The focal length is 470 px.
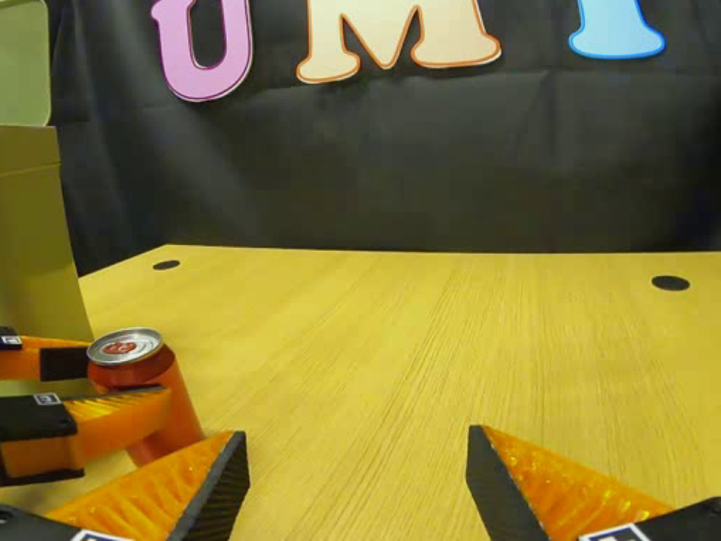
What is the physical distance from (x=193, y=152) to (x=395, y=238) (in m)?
0.472

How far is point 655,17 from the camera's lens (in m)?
0.503

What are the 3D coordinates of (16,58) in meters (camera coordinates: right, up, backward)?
(-0.365, 0.256, -0.343)

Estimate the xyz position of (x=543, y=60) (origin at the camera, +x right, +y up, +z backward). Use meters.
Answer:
(0.279, 0.361, -0.603)

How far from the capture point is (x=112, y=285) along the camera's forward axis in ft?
2.404

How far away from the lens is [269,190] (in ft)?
2.819

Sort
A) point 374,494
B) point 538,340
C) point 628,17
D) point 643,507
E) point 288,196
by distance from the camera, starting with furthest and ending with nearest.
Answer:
point 288,196
point 628,17
point 538,340
point 374,494
point 643,507

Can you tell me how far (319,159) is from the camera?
798 mm

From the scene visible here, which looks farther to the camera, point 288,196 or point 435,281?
point 288,196

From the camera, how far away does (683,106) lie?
0.541 meters

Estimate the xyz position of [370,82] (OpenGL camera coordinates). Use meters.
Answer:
(0.018, 0.352, -0.714)

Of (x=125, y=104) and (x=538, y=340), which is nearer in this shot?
(x=538, y=340)

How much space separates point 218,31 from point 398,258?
2.024ft

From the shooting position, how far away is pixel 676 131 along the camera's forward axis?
0.561 meters

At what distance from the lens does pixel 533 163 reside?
669mm

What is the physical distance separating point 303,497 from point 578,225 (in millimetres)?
616

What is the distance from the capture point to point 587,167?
63.9 centimetres

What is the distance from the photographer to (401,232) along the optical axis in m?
0.792

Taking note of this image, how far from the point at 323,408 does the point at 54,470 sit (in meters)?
0.230

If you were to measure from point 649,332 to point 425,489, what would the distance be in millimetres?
318

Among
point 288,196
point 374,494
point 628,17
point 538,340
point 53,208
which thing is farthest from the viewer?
point 288,196

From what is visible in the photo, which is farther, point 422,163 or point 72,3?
point 72,3

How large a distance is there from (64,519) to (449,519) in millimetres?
214
